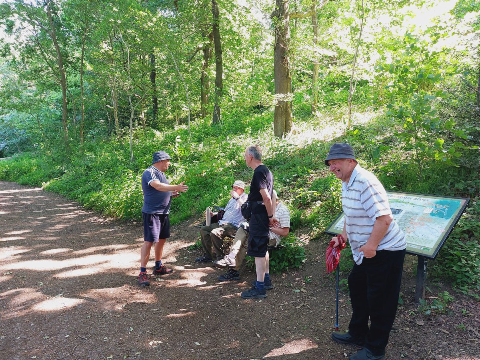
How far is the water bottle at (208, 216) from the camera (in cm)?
573.4
